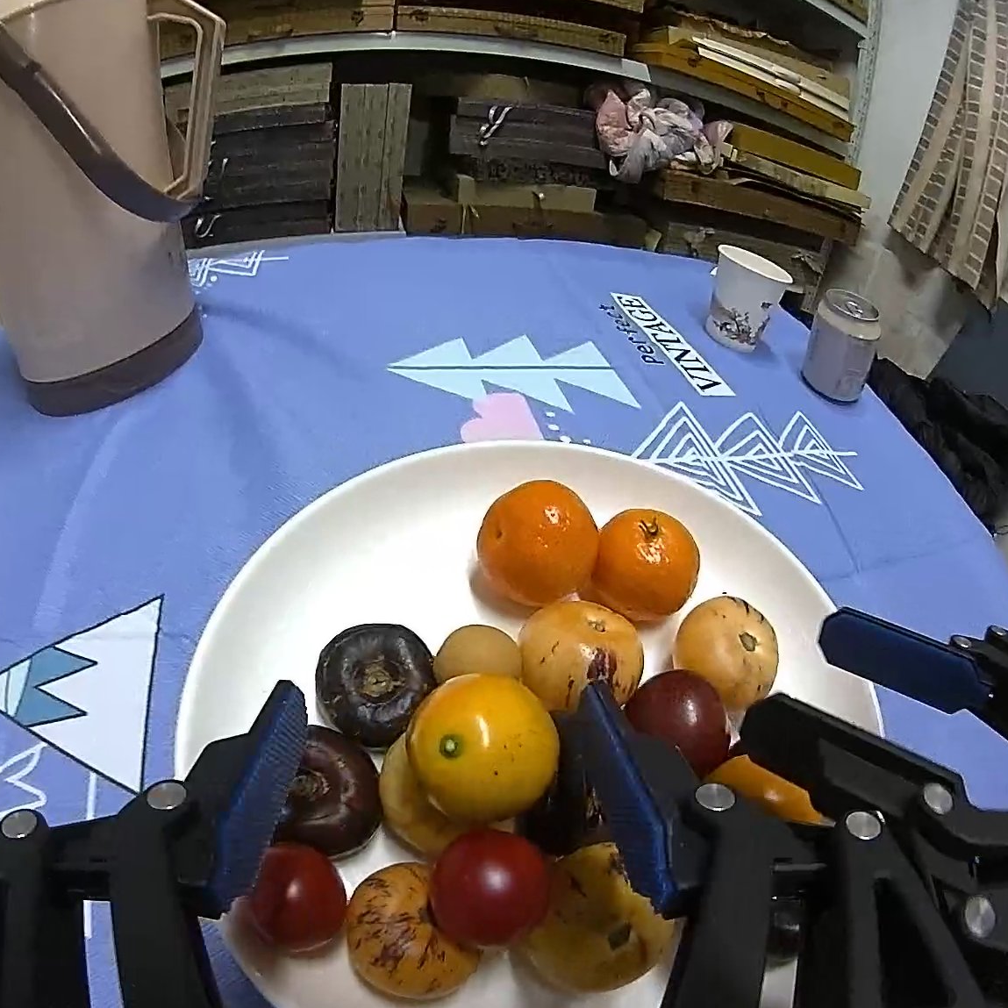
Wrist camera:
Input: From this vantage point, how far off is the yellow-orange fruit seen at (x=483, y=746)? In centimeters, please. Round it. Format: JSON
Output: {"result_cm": 12}
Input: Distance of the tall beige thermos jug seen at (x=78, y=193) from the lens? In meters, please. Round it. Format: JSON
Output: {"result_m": 0.21}
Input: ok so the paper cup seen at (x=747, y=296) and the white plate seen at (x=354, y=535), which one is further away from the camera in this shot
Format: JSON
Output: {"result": "paper cup"}
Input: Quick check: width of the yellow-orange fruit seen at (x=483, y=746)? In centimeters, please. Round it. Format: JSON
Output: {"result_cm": 4}
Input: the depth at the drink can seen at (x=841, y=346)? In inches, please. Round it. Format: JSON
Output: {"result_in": 13}
